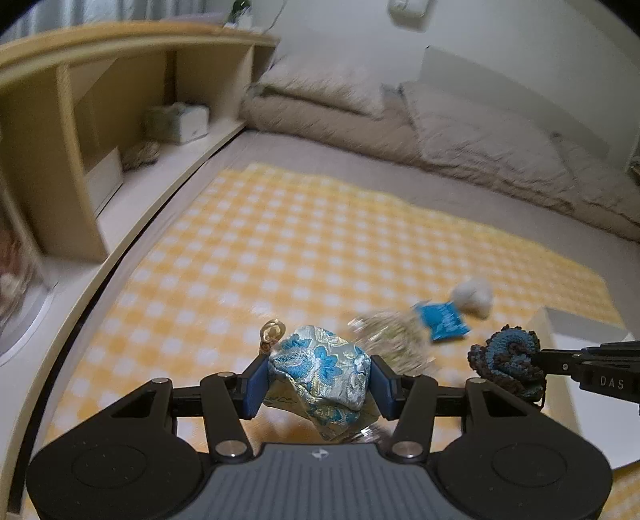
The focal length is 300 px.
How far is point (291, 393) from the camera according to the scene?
13.6 centimetres

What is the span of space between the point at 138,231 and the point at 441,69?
117.2cm

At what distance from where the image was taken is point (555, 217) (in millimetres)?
767

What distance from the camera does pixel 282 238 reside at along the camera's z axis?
1.395ft

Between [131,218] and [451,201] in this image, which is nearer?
[131,218]

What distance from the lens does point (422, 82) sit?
0.897 metres

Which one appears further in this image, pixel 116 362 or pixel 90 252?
pixel 90 252

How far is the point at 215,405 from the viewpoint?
0.081 meters

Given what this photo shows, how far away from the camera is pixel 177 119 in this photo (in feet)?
1.752

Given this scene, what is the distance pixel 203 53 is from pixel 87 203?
69.5cm

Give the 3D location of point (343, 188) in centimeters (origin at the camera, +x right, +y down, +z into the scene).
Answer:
(4.9, -20.7, 57.4)

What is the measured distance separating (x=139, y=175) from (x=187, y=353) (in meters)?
0.396

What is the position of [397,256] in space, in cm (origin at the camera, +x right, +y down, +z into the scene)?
(12.4, -5.5, 46.0)

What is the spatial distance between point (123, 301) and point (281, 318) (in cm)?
18.4

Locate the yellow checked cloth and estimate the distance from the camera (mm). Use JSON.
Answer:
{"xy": [280, 240], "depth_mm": 420}

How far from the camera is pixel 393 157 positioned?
0.760 metres

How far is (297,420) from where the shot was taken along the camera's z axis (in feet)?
0.796

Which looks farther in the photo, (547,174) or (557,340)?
(547,174)
